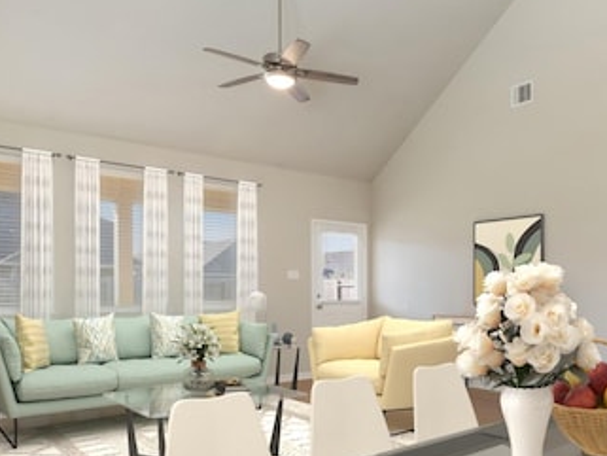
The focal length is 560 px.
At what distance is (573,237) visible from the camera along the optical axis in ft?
17.1

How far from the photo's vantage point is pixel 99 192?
6.21 m

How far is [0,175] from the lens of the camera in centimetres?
586

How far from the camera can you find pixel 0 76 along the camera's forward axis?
5.44 m

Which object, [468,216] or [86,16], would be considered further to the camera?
[468,216]

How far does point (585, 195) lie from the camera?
515 cm

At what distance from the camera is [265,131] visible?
264 inches

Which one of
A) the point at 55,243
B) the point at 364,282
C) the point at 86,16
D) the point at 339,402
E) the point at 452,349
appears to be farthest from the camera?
the point at 364,282

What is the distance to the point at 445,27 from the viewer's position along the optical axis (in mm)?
6024

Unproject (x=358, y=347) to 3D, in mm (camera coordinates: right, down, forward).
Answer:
(525, 1109, 5100)

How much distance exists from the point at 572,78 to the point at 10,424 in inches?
238

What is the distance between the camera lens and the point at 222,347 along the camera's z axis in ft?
18.9

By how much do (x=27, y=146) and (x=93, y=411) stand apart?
100 inches

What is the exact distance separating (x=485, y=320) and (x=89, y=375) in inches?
166

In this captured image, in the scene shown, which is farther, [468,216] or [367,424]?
[468,216]

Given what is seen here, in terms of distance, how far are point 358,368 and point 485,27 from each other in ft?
13.3

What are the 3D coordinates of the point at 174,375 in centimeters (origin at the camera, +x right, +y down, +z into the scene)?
(-108, 131, 509)

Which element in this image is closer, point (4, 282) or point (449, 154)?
point (4, 282)

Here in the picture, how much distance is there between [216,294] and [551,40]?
4602 mm

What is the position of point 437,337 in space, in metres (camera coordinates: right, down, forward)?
(1.12, 0.91, 4.45)

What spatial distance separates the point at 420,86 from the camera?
6.67 metres

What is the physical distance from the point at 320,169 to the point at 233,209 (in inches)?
50.5

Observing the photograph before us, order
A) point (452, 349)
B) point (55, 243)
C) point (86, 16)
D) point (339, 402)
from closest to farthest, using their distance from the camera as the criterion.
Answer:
point (339, 402) → point (452, 349) → point (86, 16) → point (55, 243)
